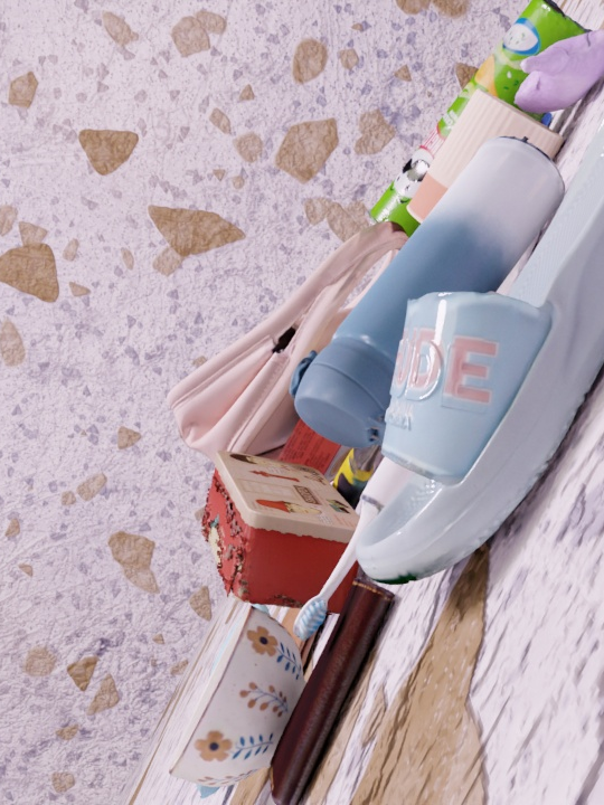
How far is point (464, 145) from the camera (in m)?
0.772
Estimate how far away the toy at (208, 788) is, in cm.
85.3
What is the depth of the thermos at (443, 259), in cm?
61.7
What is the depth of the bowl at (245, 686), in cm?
64.6
